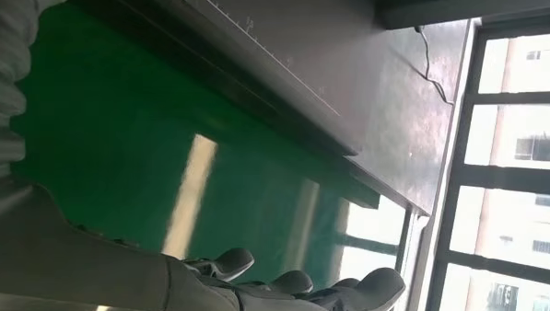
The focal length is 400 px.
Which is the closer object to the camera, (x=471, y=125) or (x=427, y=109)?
(x=427, y=109)

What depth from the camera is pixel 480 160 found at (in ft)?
9.338

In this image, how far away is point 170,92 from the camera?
12.66 inches

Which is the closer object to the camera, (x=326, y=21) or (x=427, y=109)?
(x=326, y=21)

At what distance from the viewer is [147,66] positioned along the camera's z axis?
30.4 cm

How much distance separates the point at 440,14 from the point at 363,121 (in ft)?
0.421

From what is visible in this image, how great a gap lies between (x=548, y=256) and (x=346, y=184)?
2.539 meters

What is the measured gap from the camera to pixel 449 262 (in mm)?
2683

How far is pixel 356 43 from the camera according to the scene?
0.392 meters

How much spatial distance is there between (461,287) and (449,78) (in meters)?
2.351

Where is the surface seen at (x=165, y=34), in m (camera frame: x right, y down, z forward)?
(-0.072, -0.079, 0.270)

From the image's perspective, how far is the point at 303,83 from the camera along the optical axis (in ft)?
1.090

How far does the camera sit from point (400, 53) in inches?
21.45

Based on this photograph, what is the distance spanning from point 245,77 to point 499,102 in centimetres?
314.3

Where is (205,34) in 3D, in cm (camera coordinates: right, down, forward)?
(-4.4, -7.7, 26.3)

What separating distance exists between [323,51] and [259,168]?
0.435 feet

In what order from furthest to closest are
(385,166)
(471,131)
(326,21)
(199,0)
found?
(471,131)
(385,166)
(326,21)
(199,0)

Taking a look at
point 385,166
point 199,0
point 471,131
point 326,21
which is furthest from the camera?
point 471,131

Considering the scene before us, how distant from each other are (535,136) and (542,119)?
139 millimetres

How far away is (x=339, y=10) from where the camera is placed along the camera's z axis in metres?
0.367

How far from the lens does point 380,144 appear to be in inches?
20.47

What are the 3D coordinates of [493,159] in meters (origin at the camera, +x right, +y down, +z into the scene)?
(1.592, 0.030, 2.802)

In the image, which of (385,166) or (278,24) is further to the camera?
(385,166)
